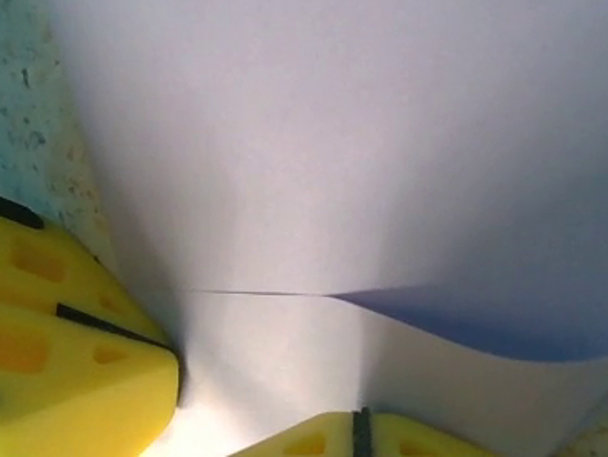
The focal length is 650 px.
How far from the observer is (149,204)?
0.114 m

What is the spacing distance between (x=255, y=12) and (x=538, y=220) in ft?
0.156

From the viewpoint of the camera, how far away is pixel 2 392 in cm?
8.8

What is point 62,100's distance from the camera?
123 mm

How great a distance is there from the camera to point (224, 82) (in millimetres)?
97

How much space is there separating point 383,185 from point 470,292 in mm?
17

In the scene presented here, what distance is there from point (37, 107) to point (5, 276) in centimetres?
3.6

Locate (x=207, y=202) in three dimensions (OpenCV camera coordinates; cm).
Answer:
(-1.5, -0.4, 10.5)

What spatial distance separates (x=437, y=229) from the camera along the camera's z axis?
8.0 cm

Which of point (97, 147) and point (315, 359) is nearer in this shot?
point (315, 359)

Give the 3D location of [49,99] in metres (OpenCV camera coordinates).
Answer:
(-0.048, -0.024, 0.125)

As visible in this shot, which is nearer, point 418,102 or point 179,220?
point 418,102

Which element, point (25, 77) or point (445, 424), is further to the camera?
point (25, 77)

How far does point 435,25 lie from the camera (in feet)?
0.242

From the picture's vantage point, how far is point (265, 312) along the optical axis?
0.103m

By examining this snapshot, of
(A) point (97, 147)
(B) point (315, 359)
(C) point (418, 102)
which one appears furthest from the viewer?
(A) point (97, 147)

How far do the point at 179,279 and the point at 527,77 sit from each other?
0.227 ft

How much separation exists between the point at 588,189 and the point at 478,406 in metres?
0.032

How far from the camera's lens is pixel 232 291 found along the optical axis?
10.6 centimetres

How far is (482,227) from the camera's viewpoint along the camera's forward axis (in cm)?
7.6

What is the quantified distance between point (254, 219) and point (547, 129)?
47mm

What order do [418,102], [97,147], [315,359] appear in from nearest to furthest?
[418,102] → [315,359] → [97,147]

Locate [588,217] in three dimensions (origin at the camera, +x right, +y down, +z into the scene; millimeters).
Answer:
(31, -1, 68)
